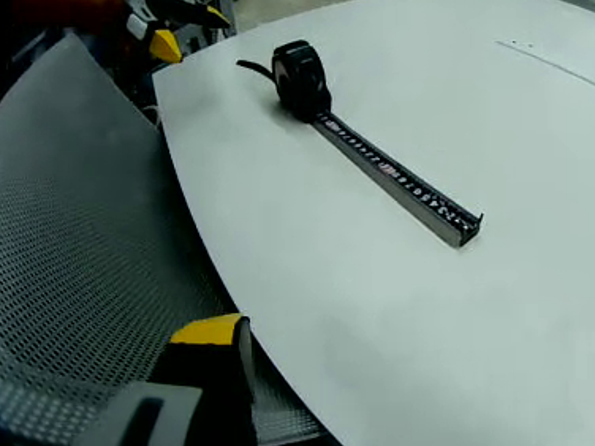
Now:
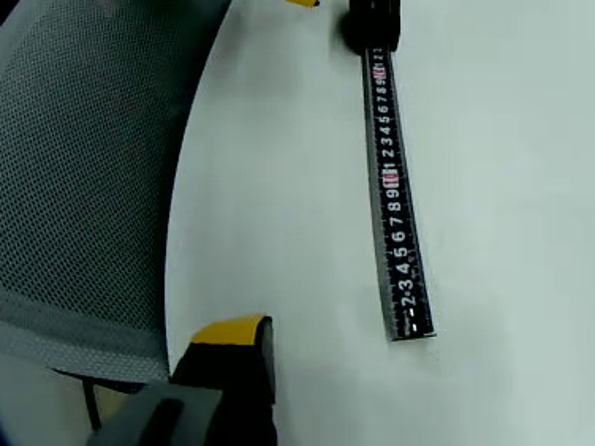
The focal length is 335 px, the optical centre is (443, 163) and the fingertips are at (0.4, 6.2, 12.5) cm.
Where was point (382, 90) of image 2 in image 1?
[343, 134]
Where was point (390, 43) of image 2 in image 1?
[326, 107]
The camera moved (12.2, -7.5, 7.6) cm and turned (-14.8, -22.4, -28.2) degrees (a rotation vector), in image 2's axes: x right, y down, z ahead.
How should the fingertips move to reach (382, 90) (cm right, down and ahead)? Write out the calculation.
Match in image 1: (343, 134)
Lens distortion: small
Corrected for the turn = (343, 134) rotated by (14.8, 22.4, 28.2) degrees = (519, 33)
Disparity in x = 519 - 382 = 137 px
Pixels from centre = 519 - 443 = 76 px
Depth = (focal length * move right - pixels from centre * move ahead) / disparity = (335 * 12.2 - 76 * 7.6) / 137 = (4087 - 577.6) / 137 = 3509.4 / 137 = 25.6 cm
Right of the camera ~ -4.8 cm
Down from the camera ~ -5.7 cm
From the fingertips = (right, down, depth) - fingertips = (-4.8, -5.7, 25.6) - (0.4, 6.2, 12.5) = (-5.2, -11.9, 13.1) cm
Between the fingers? no
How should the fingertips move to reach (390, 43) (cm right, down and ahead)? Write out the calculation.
Match in image 1: (326, 107)
Lens distortion: small
Corrected for the turn = (326, 107) rotated by (14.8, 22.4, 28.2) degrees = (517, -2)
Disparity in x = 517 - 390 = 127 px
Pixels from centre = 517 - 443 = 74 px
Depth = (focal length * move right - pixels from centre * move ahead) / disparity = (335 * 12.2 - 74 * 7.6) / 127 = (4087 - 562.4) / 127 = 3524.6 / 127 = 27.8 cm
Right of the camera ~ -4.6 cm
Down from the camera ~ -10.5 cm
From the fingertips = (right, down, depth) - fingertips = (-4.6, -10.5, 27.8) - (0.4, 6.2, 12.5) = (-5.0, -16.7, 15.3) cm
Between the fingers? no
